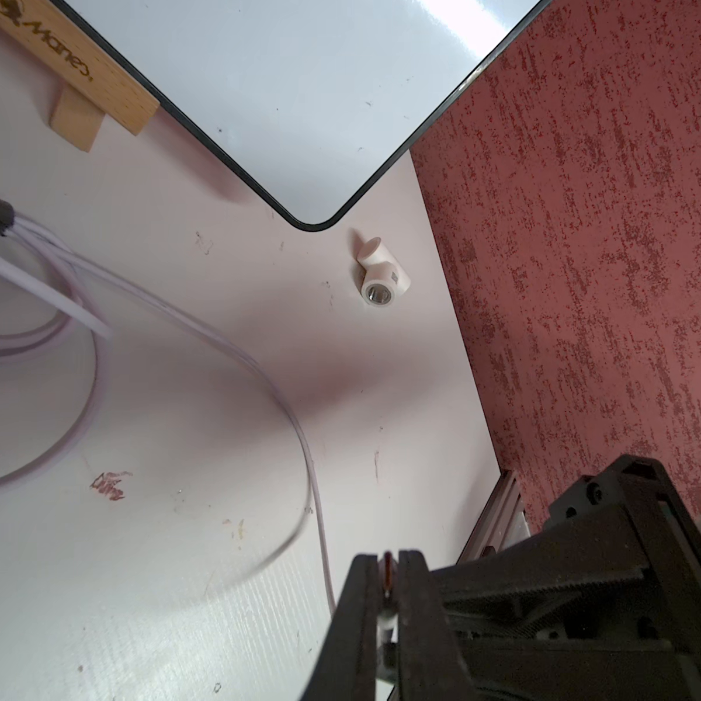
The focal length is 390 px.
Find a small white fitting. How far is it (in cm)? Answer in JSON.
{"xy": [386, 278], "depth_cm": 42.5}
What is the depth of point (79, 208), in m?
0.212
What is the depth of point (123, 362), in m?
0.212
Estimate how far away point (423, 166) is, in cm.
75.3
